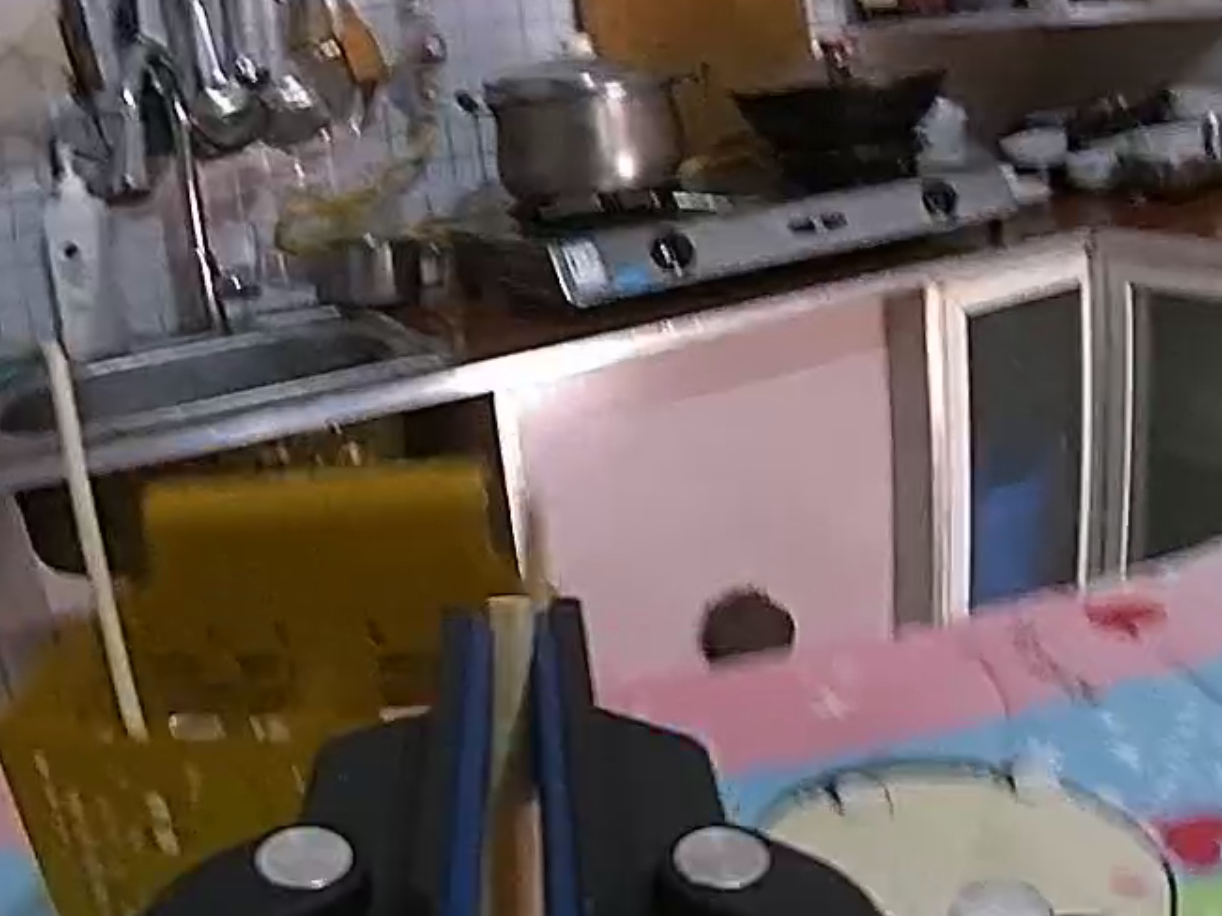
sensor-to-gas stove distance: 1.35 meters
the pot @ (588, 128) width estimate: 0.23 meters
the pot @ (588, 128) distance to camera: 1.40 meters
